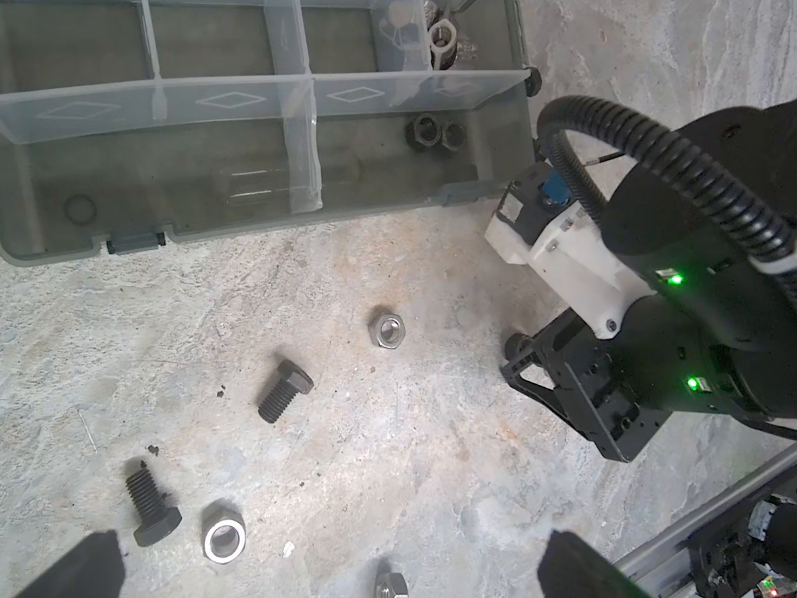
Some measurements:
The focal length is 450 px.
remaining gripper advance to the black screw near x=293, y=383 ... 153 mm
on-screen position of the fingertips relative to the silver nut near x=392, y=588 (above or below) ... above
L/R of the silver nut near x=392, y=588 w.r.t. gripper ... right
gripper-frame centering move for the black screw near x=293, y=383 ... 20 mm left / 74 mm down
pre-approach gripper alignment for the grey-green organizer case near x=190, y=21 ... 80 mm left / 102 mm up
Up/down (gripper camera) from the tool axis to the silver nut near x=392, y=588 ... down
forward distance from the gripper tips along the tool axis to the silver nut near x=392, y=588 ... 119 mm
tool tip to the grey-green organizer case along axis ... 242 mm
